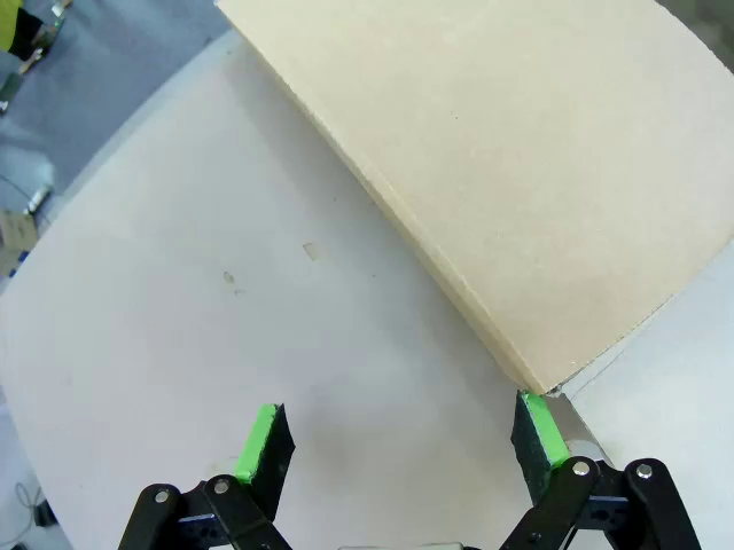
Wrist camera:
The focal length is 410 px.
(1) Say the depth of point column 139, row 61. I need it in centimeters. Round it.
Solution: 114 centimeters
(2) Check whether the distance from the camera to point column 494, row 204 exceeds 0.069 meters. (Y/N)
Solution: Y
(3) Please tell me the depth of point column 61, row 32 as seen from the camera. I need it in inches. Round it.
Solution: 36 inches
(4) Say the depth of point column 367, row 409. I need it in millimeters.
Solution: 240 millimeters
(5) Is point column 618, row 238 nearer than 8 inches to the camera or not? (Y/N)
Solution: Y
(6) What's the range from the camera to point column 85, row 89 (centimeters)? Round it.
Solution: 109 centimeters
